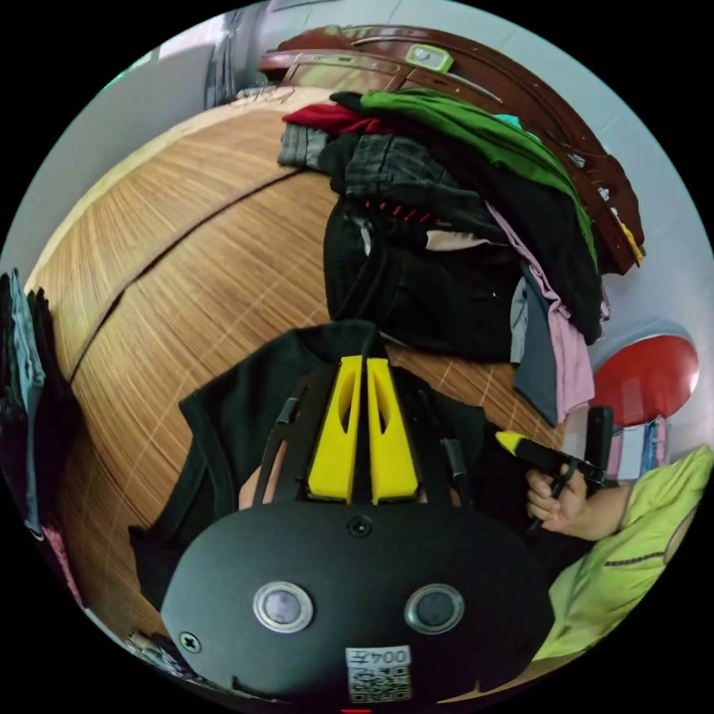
Q: What is the true 3D distance from pixel 473,326 to pixel 484,313?
A: 2.4 cm
B: 4.2 cm
A: B
Q: Along the viewing direction, how far away is pixel 182,416?
A: 18.6 cm
B: 31.7 cm
A: A
Q: Is pixel 473,326 further away from the camera than pixel 247,335?
A: No
B: Yes
A: B
Q: What is the depth value of pixel 228,198?
A: 56.6 cm
B: 121.3 cm
C: 26.4 cm
A: C
Q: Distance between pixel 228,198 and pixel 291,199 please
A: 54.1 cm
B: 12.2 cm
C: 5.8 cm
D: 25.7 cm
A: B
Q: How far away from the viewer does pixel 291,199 sit?
A: 29.3 cm
B: 16.2 cm
A: A
Q: closest to cam between pixel 484,313 and pixel 401,332?
A: pixel 401,332
B: pixel 484,313
A: A
